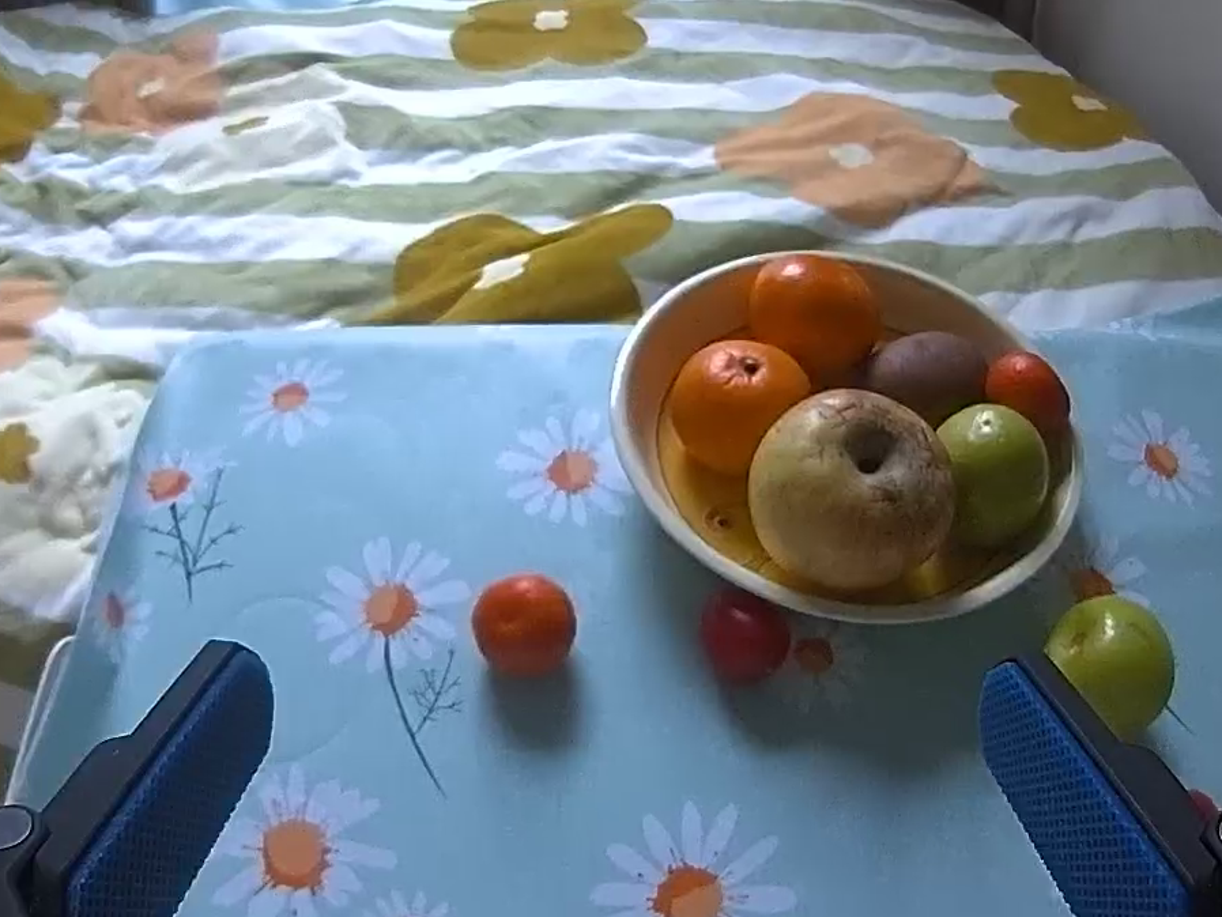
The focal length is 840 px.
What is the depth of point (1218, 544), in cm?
32.2
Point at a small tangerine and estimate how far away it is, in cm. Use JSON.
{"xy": [524, 623], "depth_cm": 27.5}
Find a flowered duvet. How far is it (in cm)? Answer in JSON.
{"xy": [365, 178], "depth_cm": 84.6}
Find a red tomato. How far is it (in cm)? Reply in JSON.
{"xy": [746, 634], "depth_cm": 27.8}
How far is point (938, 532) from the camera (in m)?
0.268
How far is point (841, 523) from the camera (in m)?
0.261
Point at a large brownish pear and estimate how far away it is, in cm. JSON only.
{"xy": [851, 491], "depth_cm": 26.3}
